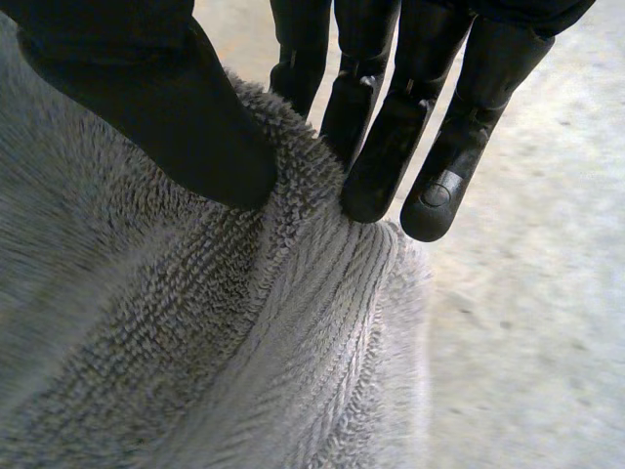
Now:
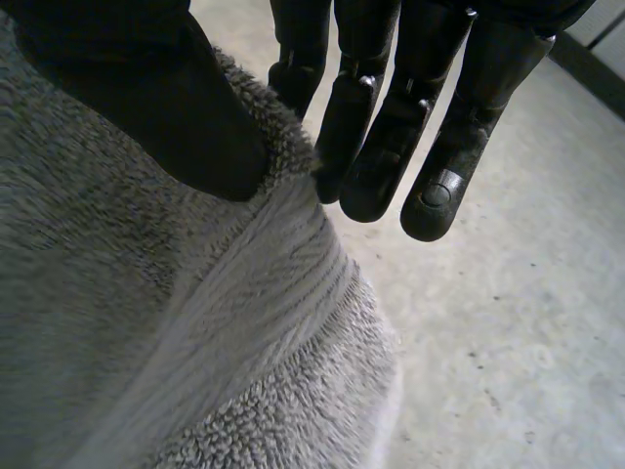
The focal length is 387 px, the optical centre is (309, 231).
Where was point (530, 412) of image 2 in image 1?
out of view
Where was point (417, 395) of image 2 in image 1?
[589, 308]
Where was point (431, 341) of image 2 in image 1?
[602, 256]
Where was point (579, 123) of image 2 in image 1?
out of view
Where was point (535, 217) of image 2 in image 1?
out of view
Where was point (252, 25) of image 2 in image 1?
out of view
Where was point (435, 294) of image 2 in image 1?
[604, 209]
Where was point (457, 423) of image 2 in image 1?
out of view
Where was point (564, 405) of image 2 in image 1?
out of view
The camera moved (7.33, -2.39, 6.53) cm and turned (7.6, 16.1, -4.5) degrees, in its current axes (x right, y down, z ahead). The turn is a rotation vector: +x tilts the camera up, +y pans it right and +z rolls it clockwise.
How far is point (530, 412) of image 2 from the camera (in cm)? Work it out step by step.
Match in image 1: out of view, so can't triangulate
Depth by eye ≈ 60.7 cm
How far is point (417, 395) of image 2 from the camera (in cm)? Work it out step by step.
Match in image 1: (589, 308)
Lens distortion: small
Without the rotation = (589, 308) rotated by (-7.6, -16.1, 4.5) degrees = (447, 364)
Disparity in y = 364 − 395 = -31 px
Pixels from centre = 364 − 231 = 133 px
Depth = (focal length × move down − pixels from centre × move ahead) ÷ disparity = (387 × (-2.39) − 133 × 6.53) ÷ (-31) = (-924.93 − 868.49) ÷ (-31) = -1793.42 ÷ (-31) = 57.9 cm
